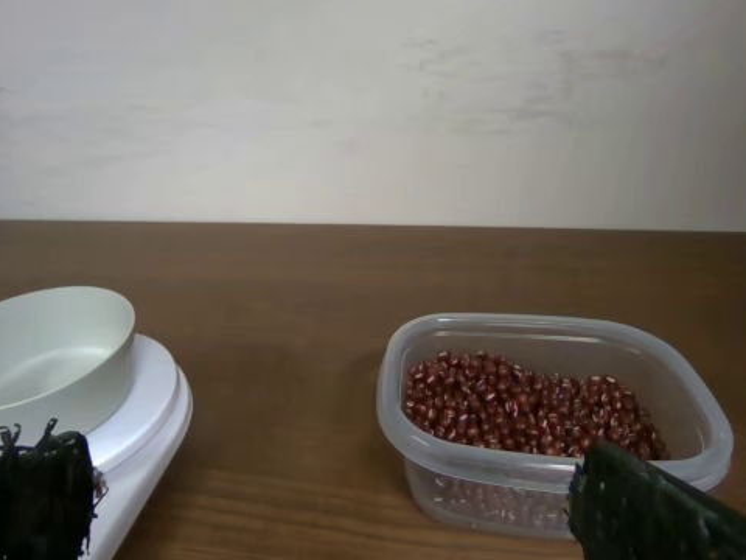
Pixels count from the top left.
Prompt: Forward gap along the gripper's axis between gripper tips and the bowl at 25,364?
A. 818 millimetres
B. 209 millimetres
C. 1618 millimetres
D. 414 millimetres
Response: B. 209 millimetres

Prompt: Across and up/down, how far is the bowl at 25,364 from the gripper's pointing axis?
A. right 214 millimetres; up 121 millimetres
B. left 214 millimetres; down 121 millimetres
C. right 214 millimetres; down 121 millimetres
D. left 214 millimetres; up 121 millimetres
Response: B. left 214 millimetres; down 121 millimetres

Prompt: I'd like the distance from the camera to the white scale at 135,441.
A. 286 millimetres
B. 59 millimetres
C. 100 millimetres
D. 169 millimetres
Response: A. 286 millimetres

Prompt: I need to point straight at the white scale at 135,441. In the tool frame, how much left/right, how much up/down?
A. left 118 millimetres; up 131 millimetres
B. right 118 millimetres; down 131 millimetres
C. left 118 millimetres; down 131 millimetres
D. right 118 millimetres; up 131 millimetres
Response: C. left 118 millimetres; down 131 millimetres

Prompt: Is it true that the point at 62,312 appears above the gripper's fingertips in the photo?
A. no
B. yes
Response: B. yes

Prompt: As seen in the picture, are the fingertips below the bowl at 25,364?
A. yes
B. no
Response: A. yes

